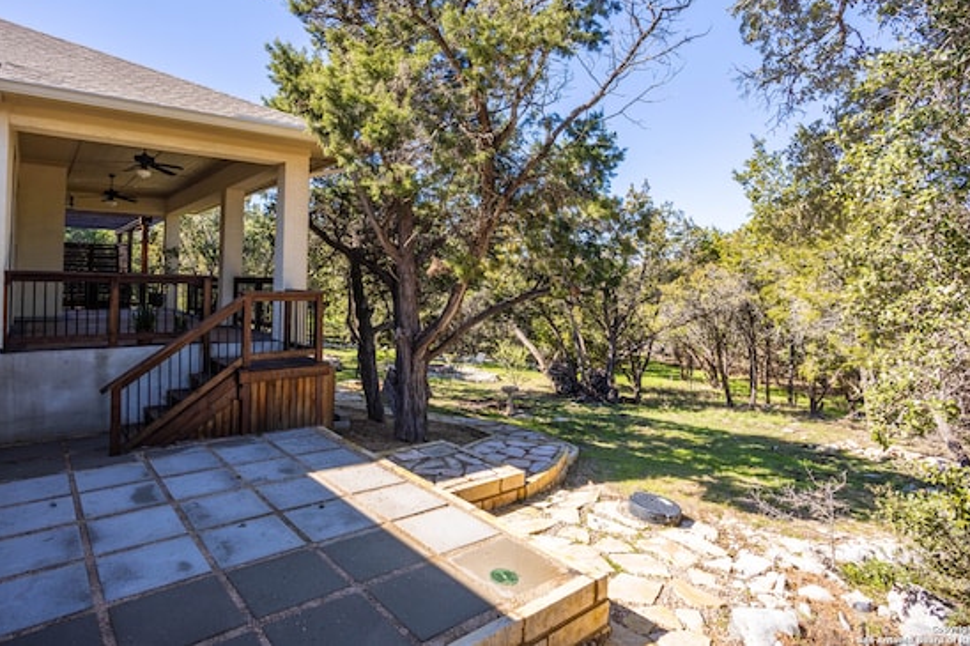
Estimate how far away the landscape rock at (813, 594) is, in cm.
412.1
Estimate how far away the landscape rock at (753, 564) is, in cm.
456.1
